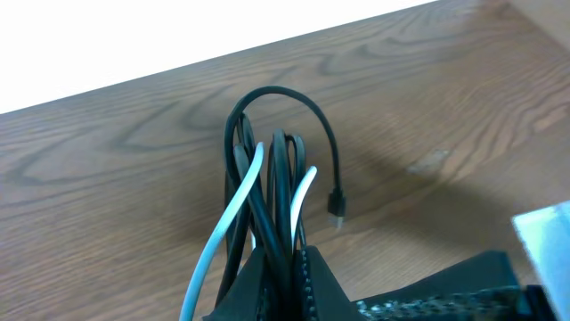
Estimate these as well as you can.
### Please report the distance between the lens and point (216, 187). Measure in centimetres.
36.7 centimetres.

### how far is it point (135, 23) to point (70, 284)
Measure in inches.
About 12.2 inches, straight-line.

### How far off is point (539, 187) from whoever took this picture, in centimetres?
The depth is 43.7 centimetres.

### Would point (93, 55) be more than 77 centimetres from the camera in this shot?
No

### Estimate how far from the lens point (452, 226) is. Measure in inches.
Roughly 15.2 inches from the viewpoint.

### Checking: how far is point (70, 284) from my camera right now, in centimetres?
Maybe 29.4 centimetres.

